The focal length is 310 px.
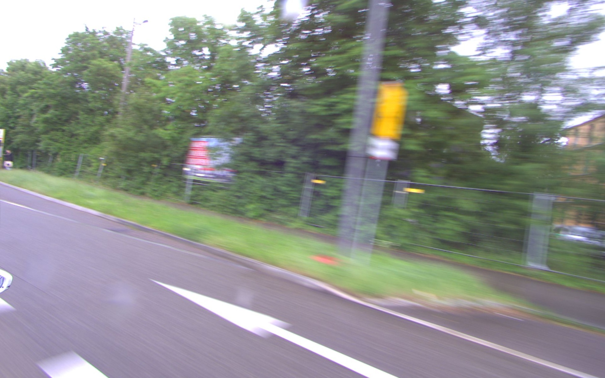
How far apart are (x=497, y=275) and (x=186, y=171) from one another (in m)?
15.2

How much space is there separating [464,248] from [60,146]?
28.8 m

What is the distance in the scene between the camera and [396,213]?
925cm

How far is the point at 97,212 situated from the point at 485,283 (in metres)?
10.8

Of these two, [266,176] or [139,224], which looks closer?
[139,224]

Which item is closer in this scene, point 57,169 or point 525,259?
point 525,259

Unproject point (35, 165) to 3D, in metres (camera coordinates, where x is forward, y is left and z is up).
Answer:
(30.65, 26.42, 3.05)

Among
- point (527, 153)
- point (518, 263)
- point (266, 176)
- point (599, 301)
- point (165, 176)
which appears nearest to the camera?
point (599, 301)

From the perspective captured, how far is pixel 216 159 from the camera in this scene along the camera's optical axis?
15.8 m

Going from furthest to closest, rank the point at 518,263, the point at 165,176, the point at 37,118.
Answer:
the point at 37,118 → the point at 165,176 → the point at 518,263

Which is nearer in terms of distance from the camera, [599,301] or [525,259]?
[599,301]

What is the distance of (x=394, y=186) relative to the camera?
12.4m

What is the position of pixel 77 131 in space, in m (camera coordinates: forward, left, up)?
(25.36, 18.43, 5.20)

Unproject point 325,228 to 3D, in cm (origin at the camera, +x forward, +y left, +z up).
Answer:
(1099, -75, -104)

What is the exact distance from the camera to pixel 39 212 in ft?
30.5

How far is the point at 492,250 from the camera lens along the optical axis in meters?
8.70

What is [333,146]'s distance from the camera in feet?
34.7

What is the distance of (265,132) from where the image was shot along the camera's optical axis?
1209cm

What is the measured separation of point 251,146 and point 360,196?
5084 millimetres

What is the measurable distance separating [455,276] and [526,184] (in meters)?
4.41

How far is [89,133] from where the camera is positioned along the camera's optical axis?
2422cm

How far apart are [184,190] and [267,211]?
619 centimetres

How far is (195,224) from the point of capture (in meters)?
7.94
